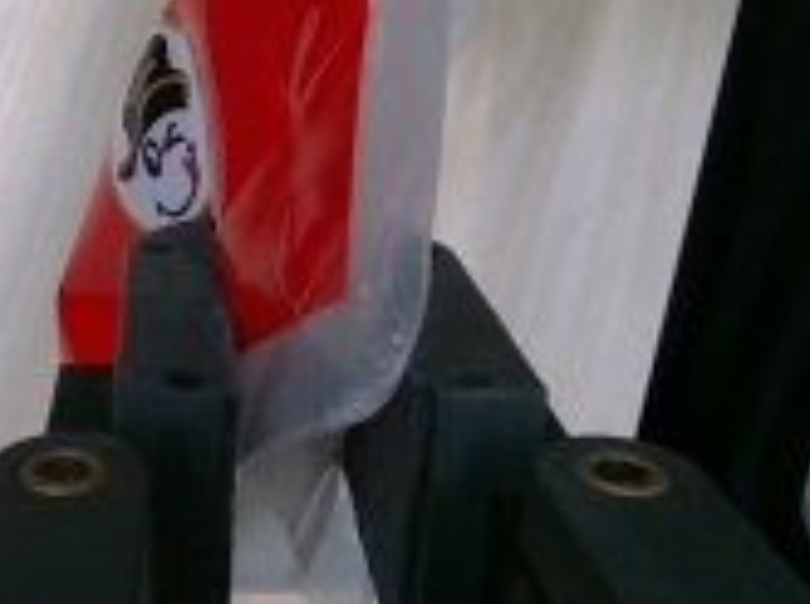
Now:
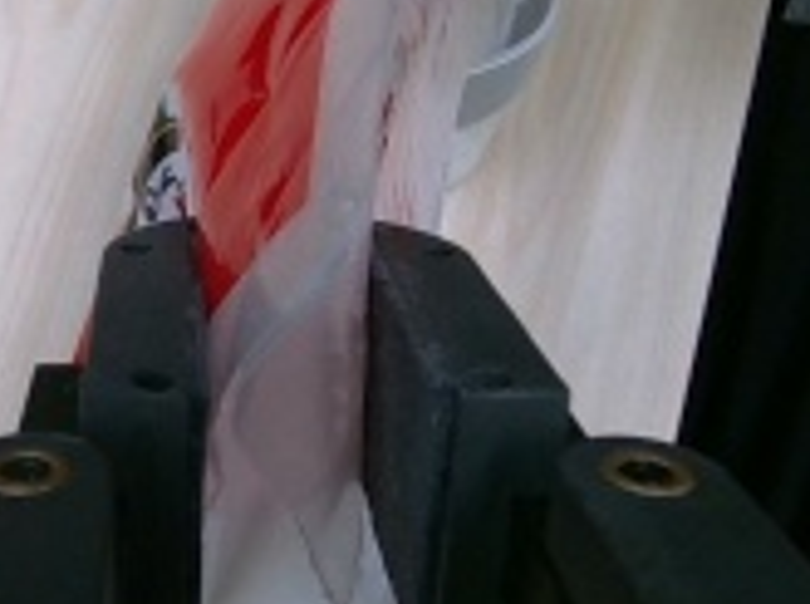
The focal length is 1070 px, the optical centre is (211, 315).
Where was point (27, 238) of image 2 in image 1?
out of view
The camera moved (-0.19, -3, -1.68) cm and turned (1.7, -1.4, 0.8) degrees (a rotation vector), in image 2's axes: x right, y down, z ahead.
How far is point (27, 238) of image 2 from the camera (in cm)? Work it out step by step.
In image 1: out of view, so can't triangulate
Depth ≈ 37.3 cm
